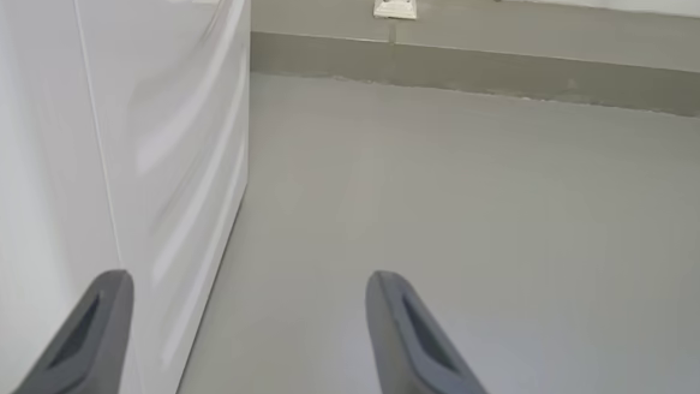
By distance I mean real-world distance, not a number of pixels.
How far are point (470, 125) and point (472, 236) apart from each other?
251 millimetres

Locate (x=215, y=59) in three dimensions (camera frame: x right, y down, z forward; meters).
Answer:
(-0.104, -0.107, 0.455)

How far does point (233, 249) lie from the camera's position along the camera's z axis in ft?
2.122

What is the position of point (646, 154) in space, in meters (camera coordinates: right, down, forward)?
(0.397, -0.058, 0.904)

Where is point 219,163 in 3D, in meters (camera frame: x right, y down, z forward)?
(-0.119, -0.030, 0.533)

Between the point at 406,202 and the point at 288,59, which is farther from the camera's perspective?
the point at 288,59

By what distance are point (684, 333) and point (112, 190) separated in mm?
577

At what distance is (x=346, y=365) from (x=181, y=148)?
264mm

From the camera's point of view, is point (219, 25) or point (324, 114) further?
point (324, 114)

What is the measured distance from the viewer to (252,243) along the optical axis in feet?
2.160

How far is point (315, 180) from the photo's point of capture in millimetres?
770

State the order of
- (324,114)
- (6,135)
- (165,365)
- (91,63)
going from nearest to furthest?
1. (6,135)
2. (91,63)
3. (165,365)
4. (324,114)

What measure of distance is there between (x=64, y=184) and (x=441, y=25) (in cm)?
90.1

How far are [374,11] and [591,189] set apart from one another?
1.484 ft

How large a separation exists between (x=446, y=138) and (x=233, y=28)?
17.44 inches

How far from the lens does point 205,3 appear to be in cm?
40.1

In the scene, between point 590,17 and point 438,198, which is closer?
point 438,198

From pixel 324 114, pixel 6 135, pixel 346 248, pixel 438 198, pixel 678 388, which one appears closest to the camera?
pixel 6 135

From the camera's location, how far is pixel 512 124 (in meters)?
0.935

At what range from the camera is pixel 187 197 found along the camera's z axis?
0.424 meters

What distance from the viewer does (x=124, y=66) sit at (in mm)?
266

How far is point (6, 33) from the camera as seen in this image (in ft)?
0.567

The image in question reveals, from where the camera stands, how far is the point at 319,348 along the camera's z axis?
55.8cm
